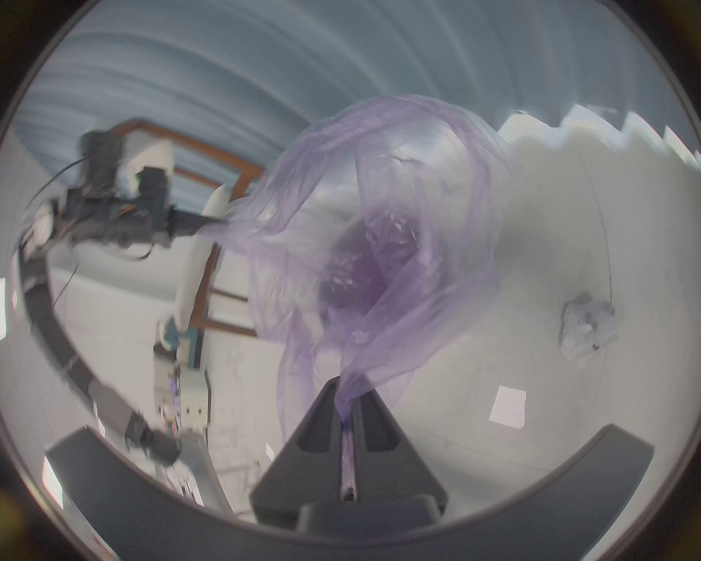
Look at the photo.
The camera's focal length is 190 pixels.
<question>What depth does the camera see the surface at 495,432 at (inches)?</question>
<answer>9.6 inches</answer>
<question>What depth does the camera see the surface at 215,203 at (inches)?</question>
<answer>13.1 inches</answer>
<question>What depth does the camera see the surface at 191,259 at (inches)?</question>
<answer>12.0 inches</answer>
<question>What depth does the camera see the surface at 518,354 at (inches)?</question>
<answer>10.3 inches</answer>
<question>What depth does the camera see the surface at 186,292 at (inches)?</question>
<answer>12.1 inches</answer>
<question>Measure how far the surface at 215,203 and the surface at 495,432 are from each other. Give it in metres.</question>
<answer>0.729 metres</answer>
